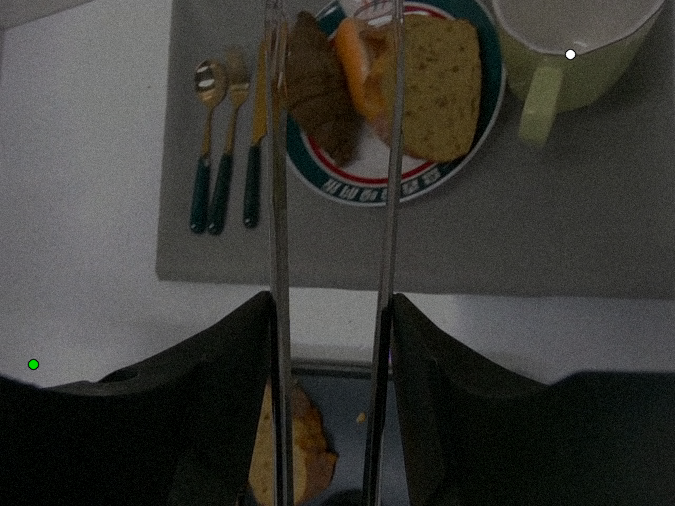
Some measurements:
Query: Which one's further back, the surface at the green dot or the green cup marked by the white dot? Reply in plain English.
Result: The surface at the green dot, I'd say.
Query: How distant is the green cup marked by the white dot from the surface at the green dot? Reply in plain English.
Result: That's roughly 66.5 cm.
